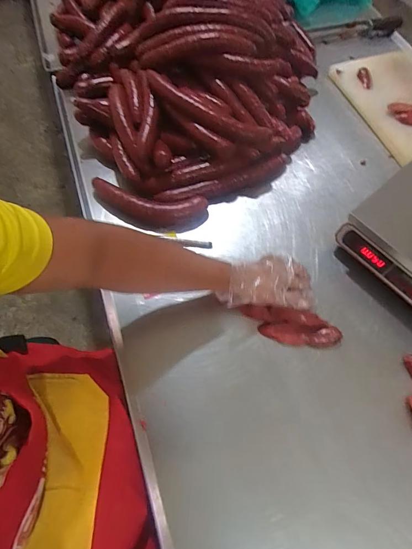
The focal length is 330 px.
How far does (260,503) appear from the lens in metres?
0.52

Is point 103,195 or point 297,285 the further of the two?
point 103,195

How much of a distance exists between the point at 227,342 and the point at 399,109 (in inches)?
30.11

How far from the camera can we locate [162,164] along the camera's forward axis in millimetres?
730

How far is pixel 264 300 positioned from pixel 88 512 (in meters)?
0.43

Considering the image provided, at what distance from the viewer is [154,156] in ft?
2.31

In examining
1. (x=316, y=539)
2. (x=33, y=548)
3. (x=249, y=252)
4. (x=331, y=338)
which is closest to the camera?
(x=33, y=548)

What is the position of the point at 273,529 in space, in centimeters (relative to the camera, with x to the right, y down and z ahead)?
(10.1, 38.5, 50.2)

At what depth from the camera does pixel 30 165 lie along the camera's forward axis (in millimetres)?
1779

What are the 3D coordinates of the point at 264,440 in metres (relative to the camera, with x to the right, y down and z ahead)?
(0.098, 0.280, 0.562)

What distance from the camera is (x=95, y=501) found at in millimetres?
498

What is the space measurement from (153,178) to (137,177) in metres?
0.04

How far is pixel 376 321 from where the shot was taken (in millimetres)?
662

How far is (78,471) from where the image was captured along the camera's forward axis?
1.616 feet

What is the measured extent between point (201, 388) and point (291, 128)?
65.6 cm

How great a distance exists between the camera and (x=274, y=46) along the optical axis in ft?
2.64

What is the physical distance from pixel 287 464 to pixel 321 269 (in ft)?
1.24

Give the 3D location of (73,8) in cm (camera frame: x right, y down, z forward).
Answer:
(-36.8, -73.8, 92.2)

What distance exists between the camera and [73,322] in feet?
4.72

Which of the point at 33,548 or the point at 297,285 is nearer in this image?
the point at 33,548

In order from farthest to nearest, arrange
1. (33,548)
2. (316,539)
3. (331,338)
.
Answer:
(331,338)
(316,539)
(33,548)

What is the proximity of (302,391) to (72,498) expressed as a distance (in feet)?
1.30

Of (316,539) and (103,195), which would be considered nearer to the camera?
(316,539)
